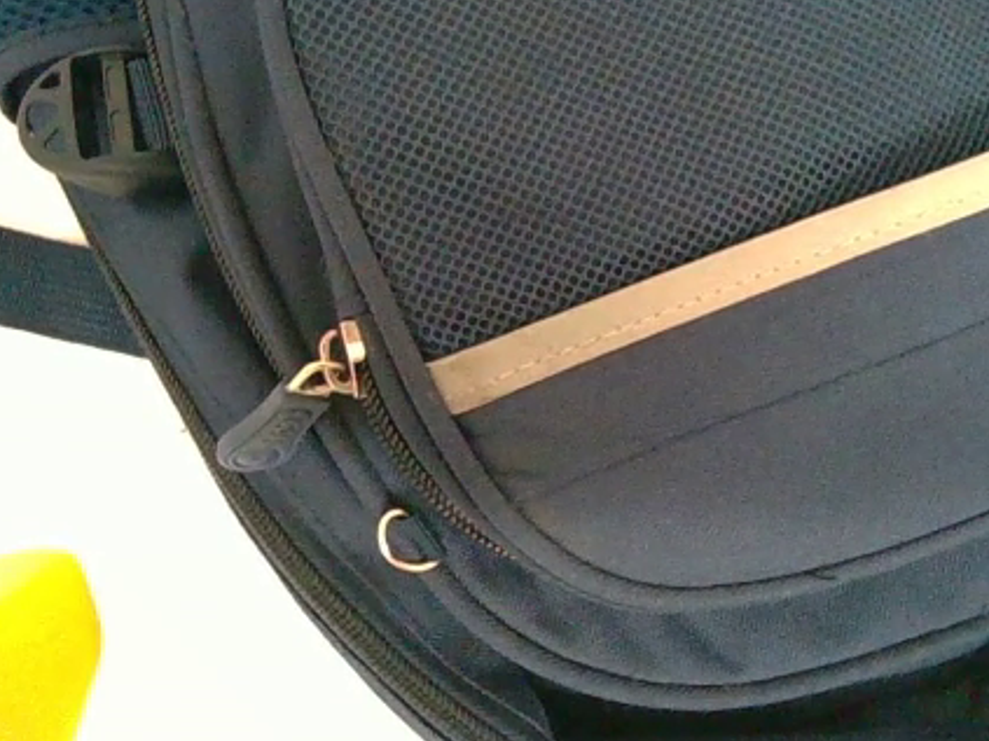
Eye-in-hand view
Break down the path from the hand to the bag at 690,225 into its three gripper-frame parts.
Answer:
right 21 mm, up 12 mm, forward 75 mm
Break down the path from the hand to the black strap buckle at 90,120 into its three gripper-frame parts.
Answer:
left 94 mm, up 21 mm, forward 106 mm
